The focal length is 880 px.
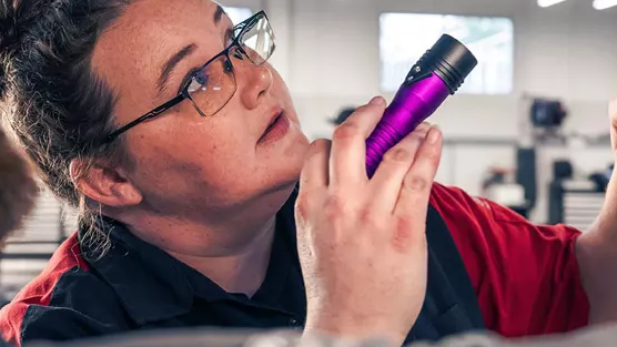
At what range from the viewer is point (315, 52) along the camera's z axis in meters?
7.26

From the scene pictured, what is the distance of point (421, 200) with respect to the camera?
701mm

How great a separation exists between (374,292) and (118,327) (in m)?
0.35

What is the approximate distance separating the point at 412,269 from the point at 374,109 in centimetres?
16

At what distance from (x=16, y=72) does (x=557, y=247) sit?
0.71m

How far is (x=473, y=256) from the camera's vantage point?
1.11 metres

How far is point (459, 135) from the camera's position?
7.26 metres

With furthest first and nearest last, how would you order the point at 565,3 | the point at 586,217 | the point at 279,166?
the point at 565,3 → the point at 586,217 → the point at 279,166

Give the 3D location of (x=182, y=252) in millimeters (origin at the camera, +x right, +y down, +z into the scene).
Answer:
(-146, 92, 1030)

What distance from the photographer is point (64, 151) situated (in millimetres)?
1069

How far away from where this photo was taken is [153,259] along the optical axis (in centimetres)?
97

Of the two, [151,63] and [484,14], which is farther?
[484,14]

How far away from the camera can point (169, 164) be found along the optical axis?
978mm

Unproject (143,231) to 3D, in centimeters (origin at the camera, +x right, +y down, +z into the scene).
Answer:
(-19, 7, 104)

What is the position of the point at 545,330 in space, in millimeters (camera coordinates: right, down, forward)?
(302, 201, 1104)

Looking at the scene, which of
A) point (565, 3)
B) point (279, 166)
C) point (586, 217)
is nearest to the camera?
point (279, 166)

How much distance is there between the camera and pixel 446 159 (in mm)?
7256

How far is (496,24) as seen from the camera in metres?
7.46

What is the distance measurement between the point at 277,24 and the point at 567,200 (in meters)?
2.65

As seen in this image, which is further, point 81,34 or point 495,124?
point 495,124

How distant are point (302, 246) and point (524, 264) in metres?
0.48

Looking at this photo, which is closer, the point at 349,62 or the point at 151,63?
the point at 151,63

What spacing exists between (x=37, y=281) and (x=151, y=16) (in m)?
0.33
